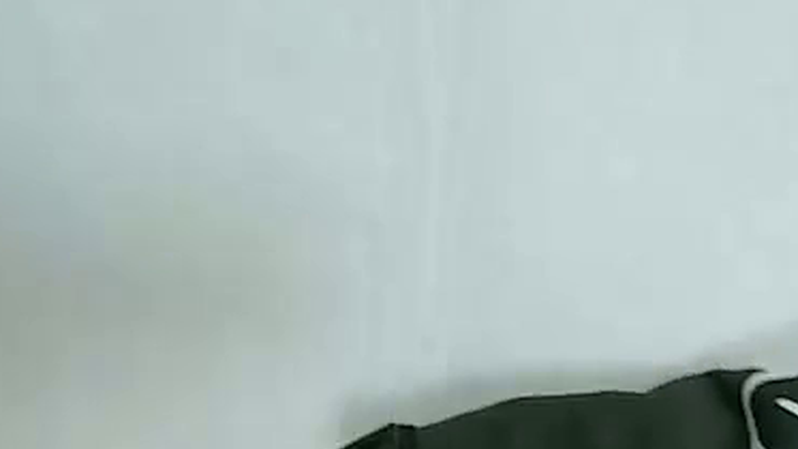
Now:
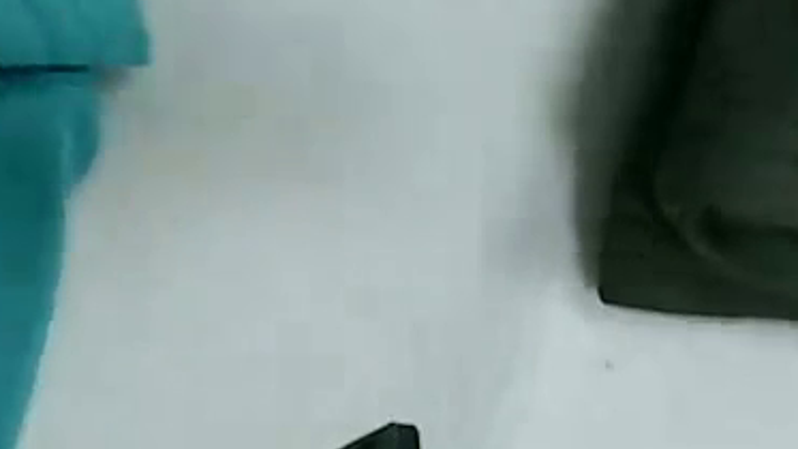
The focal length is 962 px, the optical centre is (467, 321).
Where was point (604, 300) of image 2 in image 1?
out of view
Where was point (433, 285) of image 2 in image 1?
out of view
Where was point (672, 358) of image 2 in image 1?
out of view
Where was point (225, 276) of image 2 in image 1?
out of view
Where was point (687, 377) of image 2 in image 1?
out of view
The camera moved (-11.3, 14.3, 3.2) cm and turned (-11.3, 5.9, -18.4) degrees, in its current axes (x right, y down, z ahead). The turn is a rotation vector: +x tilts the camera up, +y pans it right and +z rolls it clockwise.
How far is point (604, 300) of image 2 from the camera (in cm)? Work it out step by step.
Same point in image 1: out of view, so can't triangulate
Depth: about 20.4 cm
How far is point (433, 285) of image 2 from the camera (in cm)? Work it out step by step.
Same point in image 1: out of view, so can't triangulate
Depth: about 19.9 cm
